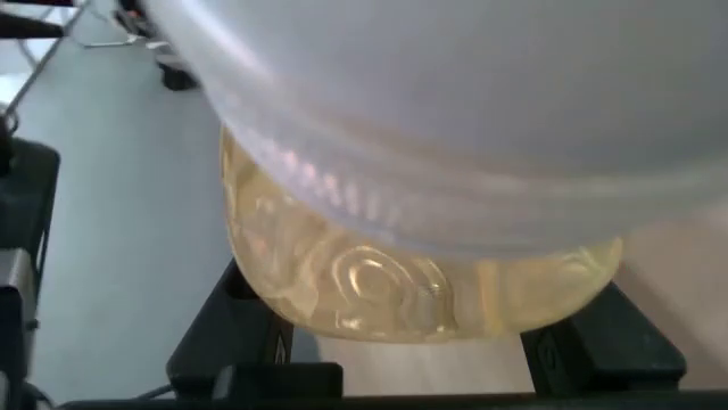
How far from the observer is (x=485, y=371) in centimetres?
43.7

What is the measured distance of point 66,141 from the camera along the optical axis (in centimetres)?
198.9

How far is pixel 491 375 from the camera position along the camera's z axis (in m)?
0.43

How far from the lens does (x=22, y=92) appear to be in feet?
7.54

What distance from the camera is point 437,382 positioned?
1.407ft

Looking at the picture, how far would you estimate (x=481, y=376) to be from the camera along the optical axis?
0.43m

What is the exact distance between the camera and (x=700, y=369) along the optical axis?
402mm

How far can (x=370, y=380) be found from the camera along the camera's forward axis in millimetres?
424
